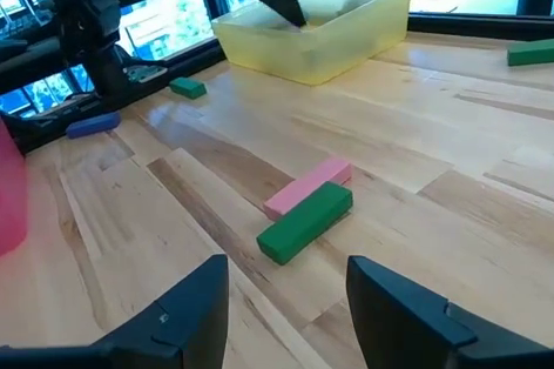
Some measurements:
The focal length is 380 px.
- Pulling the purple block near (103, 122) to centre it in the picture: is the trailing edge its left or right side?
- Left
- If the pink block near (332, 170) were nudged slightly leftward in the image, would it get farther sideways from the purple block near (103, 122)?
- No
